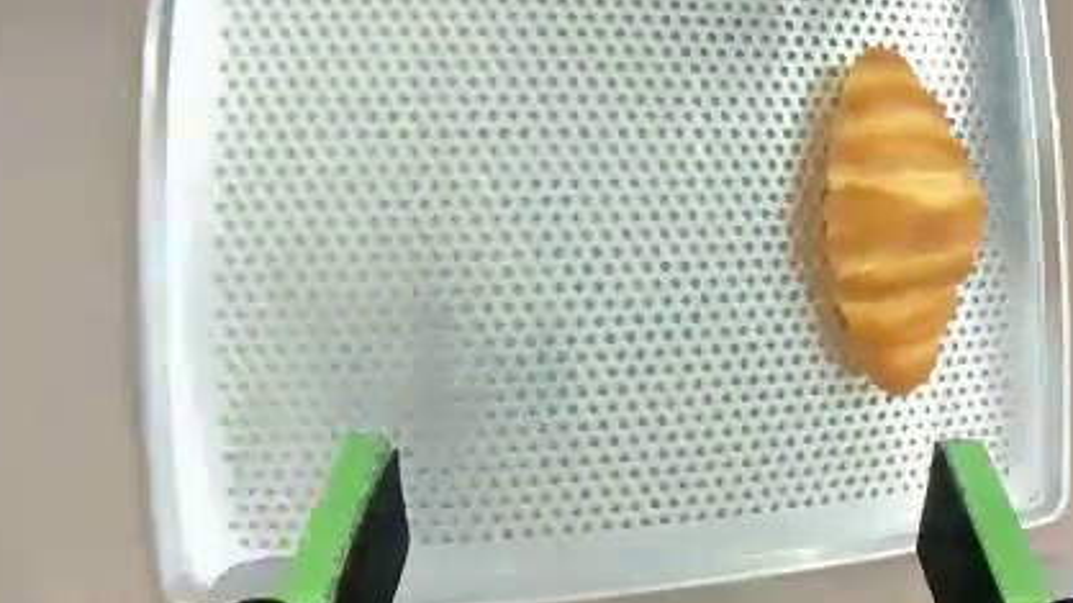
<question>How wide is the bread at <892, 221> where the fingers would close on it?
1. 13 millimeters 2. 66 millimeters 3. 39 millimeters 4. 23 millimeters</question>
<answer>2. 66 millimeters</answer>
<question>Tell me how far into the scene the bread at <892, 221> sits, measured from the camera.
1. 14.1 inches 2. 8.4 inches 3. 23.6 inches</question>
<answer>1. 14.1 inches</answer>
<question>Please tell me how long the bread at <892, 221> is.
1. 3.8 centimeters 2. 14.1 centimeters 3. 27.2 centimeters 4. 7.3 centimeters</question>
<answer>2. 14.1 centimeters</answer>
